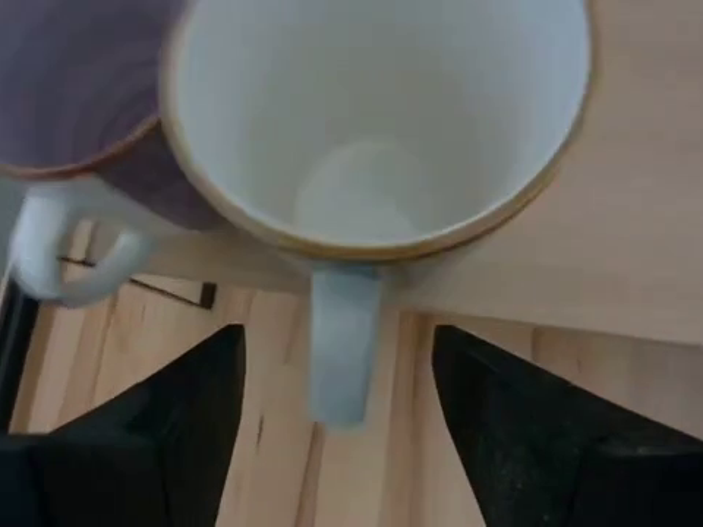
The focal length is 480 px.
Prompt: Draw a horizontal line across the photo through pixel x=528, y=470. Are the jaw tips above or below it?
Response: above

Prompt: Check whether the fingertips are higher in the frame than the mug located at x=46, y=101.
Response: no

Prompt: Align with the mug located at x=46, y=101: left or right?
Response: left

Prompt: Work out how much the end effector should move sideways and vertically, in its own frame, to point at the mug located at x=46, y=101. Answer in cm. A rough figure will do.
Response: left by 9 cm and up by 5 cm

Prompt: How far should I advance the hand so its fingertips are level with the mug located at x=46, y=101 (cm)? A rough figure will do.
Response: 7 cm

